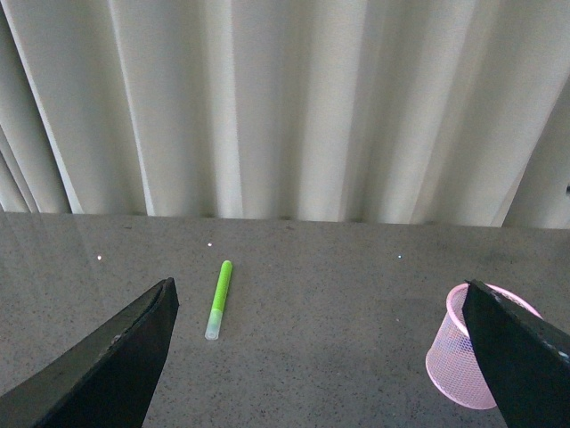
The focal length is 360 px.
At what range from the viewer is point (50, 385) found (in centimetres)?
6.1

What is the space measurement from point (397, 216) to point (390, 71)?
0.834ft

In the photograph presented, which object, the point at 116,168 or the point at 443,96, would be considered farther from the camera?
the point at 116,168

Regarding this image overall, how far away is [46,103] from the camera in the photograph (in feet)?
1.687

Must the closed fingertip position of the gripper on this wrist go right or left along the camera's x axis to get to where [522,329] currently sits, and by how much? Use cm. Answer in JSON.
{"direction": "right", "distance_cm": 4.4}

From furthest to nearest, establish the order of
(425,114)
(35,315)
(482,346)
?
(425,114) → (35,315) → (482,346)

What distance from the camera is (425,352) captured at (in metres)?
0.423

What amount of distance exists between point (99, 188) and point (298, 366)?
470 mm

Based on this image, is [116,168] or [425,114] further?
[116,168]

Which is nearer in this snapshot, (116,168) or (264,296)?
(264,296)

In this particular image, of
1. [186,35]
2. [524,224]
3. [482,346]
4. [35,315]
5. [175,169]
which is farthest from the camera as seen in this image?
[524,224]

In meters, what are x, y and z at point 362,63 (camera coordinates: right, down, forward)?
(0.111, -0.222, 0.506)

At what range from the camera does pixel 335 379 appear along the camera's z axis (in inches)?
15.20

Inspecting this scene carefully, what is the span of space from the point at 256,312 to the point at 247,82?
32.4 cm

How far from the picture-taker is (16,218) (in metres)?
0.615

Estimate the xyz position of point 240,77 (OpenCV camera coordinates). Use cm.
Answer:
(-6.2, -20.2, 50.6)

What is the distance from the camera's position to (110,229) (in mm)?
602

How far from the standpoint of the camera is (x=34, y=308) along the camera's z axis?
449 mm

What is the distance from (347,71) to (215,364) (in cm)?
42.5

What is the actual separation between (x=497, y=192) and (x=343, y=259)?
0.315 m

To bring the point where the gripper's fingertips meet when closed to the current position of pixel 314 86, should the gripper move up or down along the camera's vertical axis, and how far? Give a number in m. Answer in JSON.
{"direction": "up", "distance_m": 0.223}

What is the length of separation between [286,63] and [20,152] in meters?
0.446

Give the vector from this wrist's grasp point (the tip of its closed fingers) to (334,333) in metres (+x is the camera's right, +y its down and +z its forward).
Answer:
(0.053, 0.121, 0.338)

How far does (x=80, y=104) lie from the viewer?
54.3 centimetres

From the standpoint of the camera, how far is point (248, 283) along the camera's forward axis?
0.505 meters

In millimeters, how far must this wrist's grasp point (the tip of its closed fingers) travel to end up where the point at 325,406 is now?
310

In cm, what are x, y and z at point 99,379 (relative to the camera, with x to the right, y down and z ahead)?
(-3.4, 3.0, 6.5)
